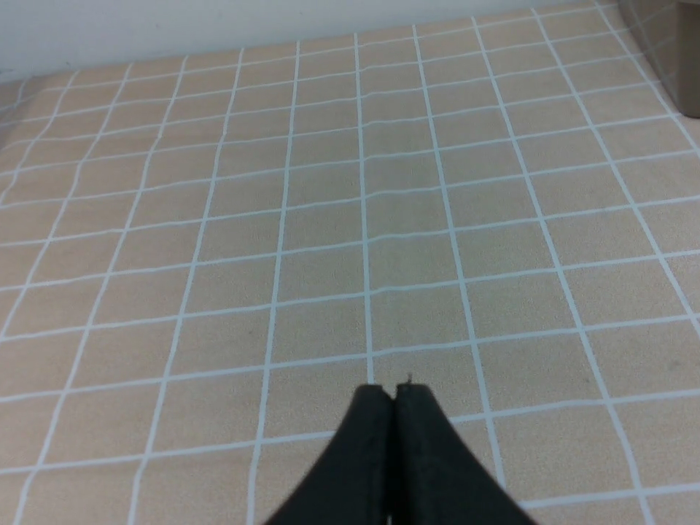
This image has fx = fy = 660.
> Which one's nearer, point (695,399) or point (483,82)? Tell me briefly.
Of the two, point (695,399) and point (483,82), the one nearest the camera is point (695,399).
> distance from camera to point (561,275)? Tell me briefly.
The estimated depth of point (561,275) from the camera is 0.310 meters.
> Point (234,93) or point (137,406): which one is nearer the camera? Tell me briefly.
Weighing point (234,93) against point (137,406) for camera distance, the nearer is point (137,406).
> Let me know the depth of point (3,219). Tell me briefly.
The estimated depth of point (3,219) from the camera is 0.426 meters.
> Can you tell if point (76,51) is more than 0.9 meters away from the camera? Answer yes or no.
no
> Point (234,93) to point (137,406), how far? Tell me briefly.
Point (234,93) and point (137,406) are 0.276 meters apart.
